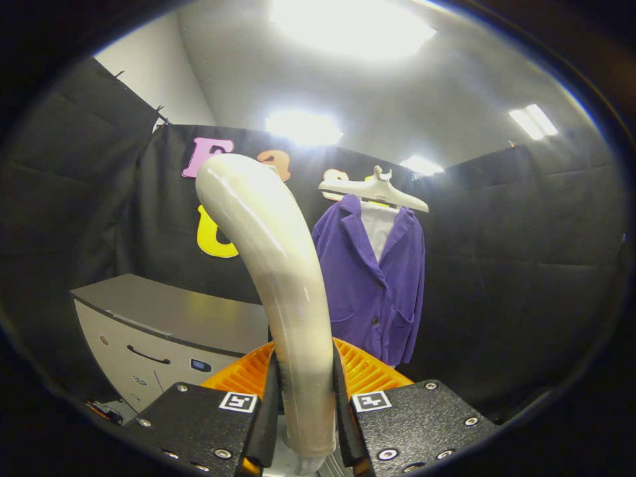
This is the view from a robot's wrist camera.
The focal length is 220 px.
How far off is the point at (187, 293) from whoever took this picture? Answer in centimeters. 56.9 centimeters
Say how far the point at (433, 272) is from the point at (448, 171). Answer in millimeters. 696 millimeters
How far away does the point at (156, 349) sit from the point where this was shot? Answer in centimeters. 29.7 centimeters
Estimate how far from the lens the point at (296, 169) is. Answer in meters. 1.263 meters
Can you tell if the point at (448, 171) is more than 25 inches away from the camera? yes
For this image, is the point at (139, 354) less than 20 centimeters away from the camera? no
